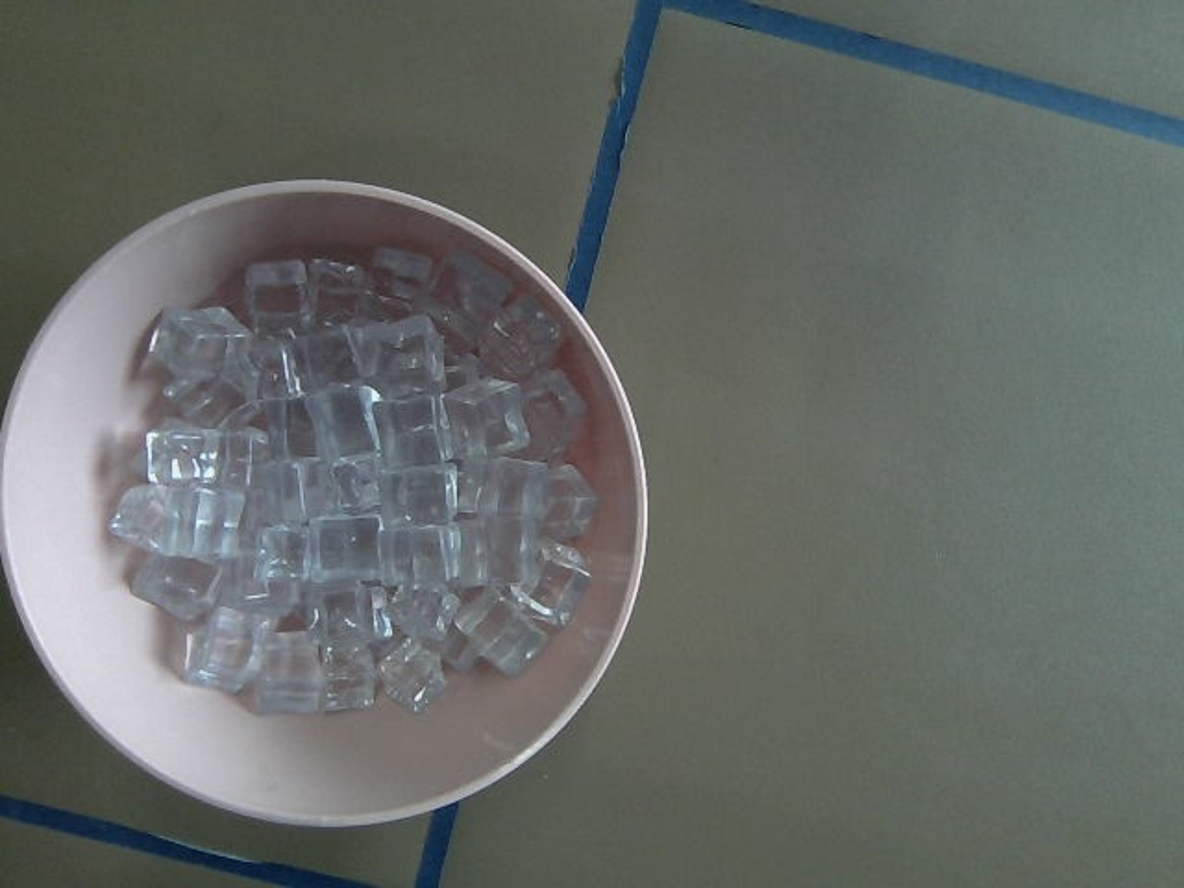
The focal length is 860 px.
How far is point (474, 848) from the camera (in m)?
0.38
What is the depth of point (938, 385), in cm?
35.7
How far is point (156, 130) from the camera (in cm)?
34.9
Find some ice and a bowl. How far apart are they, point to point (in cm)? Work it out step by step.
Ice: pixel (178, 583), depth ≈ 30.8 cm
Bowl: pixel (383, 763), depth ≈ 30.5 cm
Offset across the image ≈ 9.8 cm
Depth offset = 30.8 − 30.5 = 0.3 cm
Distance = √(offset across the image² + depth offset²) = √(9.8² + 0.3²) = 9.8 cm
